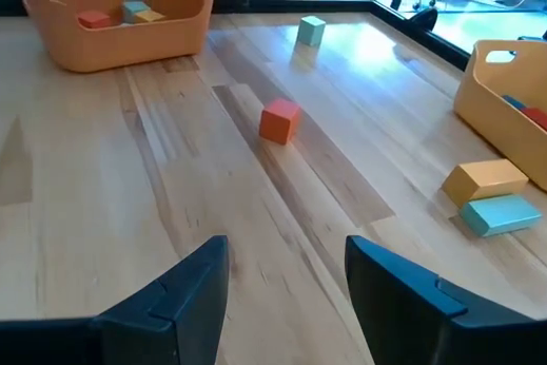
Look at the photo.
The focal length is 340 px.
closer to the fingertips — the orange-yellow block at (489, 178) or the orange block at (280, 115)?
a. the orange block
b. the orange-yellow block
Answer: a.
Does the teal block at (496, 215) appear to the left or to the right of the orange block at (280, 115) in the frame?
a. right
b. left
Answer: a.
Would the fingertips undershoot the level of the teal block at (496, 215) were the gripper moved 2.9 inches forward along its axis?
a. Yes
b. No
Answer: a.
